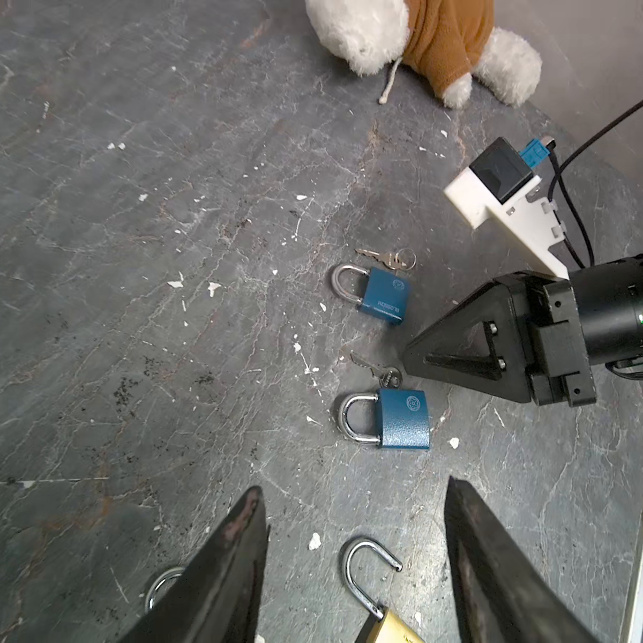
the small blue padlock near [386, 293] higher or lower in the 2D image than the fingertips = higher
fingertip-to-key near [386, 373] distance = 7 inches
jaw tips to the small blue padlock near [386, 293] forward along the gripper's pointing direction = 8 inches
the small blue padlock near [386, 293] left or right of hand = right
